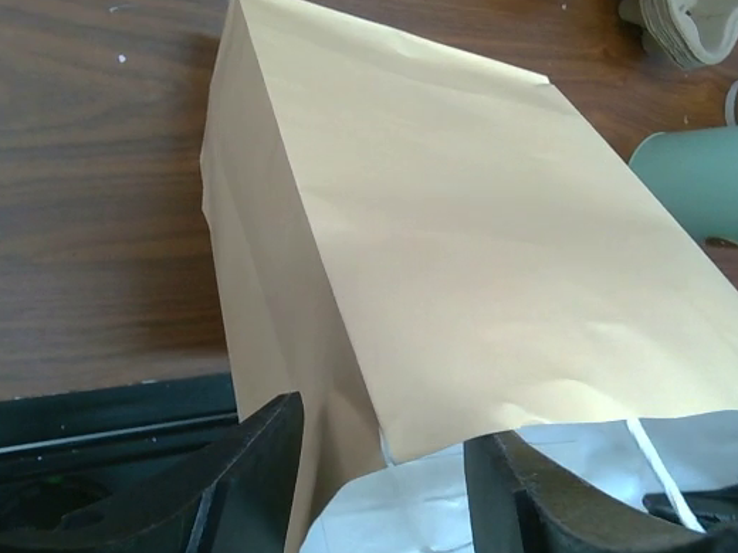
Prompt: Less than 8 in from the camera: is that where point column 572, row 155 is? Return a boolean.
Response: False

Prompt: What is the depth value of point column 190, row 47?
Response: Roughly 346 mm.

